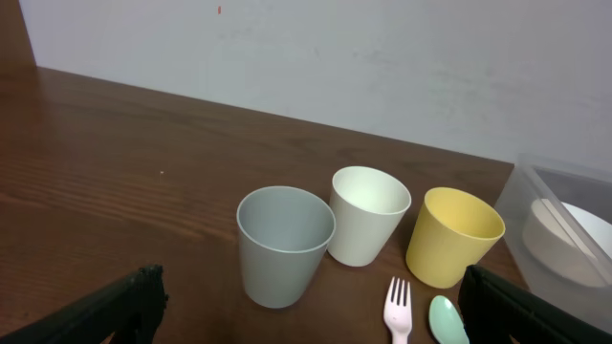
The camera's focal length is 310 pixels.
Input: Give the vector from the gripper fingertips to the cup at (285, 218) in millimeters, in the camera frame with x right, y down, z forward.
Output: (-20, 9, 192)
